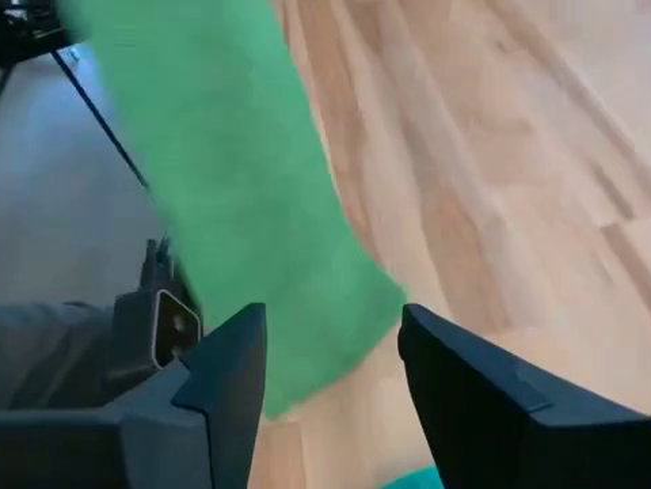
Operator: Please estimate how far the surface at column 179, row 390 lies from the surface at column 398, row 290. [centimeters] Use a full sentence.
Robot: distance from the surface at column 179, row 390 to the surface at column 398, row 290 is roughly 19.6 cm
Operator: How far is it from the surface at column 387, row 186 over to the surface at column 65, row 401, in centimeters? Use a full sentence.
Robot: Going straight from the surface at column 387, row 186 to the surface at column 65, row 401 covers 46.9 cm.
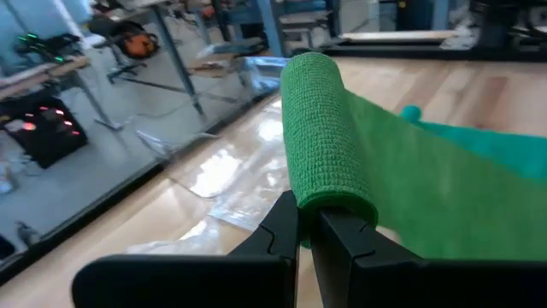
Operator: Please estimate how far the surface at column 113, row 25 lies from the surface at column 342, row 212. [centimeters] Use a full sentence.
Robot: distance from the surface at column 113, row 25 to the surface at column 342, row 212 is roughly 578.7 cm
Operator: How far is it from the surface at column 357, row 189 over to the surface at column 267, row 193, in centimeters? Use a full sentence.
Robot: Going straight from the surface at column 357, row 189 to the surface at column 267, row 193 covers 29.0 cm.
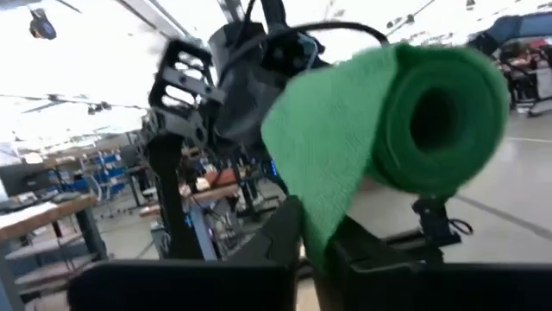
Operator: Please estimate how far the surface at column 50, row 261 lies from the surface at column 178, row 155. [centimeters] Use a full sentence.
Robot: distance from the surface at column 50, row 261 to the surface at column 178, row 155 is roughly 183.6 cm
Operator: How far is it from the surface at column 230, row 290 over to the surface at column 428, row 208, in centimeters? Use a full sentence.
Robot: Going straight from the surface at column 230, row 290 to the surface at column 428, row 208 covers 68.2 cm.
